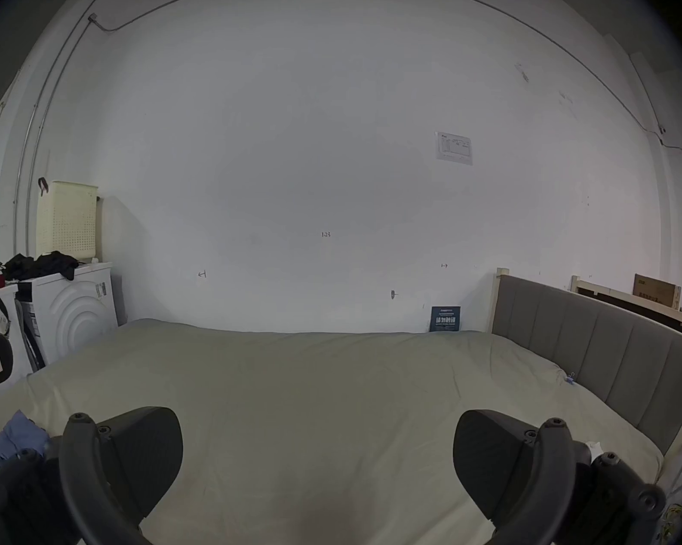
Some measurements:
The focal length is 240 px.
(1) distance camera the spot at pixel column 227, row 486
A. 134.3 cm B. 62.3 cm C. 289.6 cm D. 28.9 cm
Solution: D. 28.9 cm
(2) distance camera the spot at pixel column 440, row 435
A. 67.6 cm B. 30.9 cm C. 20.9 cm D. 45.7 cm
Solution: D. 45.7 cm
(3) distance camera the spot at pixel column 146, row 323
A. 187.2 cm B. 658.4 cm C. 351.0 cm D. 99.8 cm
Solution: D. 99.8 cm
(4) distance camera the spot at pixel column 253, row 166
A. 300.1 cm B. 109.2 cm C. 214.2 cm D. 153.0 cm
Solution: B. 109.2 cm
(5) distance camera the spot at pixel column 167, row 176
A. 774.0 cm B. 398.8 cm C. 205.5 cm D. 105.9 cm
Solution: D. 105.9 cm
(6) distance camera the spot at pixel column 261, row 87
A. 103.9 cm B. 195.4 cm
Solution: A. 103.9 cm
